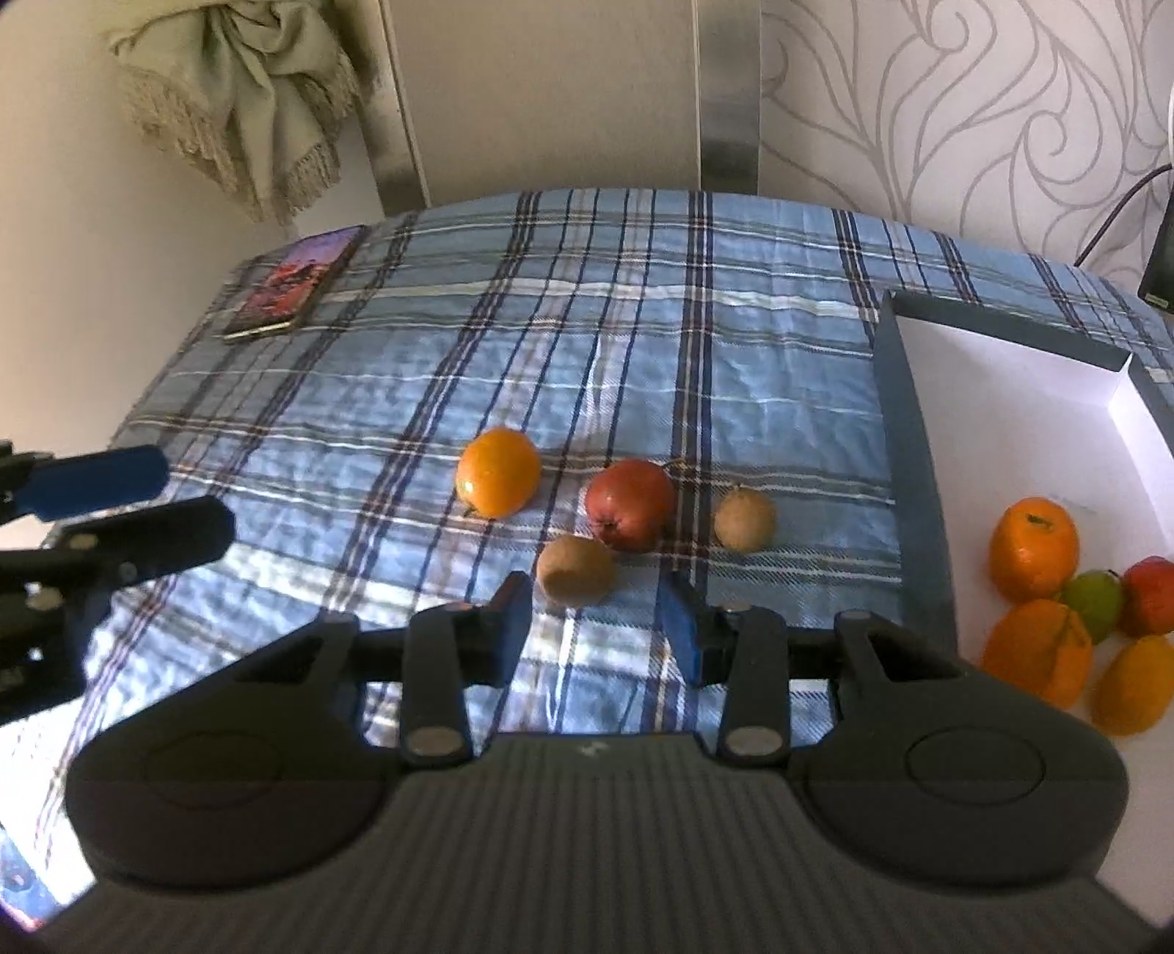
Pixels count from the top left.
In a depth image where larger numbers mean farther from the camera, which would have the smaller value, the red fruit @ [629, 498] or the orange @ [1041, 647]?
The orange
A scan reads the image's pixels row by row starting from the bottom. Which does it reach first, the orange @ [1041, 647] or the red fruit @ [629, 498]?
The orange
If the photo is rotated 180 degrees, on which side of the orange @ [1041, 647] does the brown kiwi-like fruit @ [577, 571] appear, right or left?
Right
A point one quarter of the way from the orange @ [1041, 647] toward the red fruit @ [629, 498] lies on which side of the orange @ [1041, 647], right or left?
Left
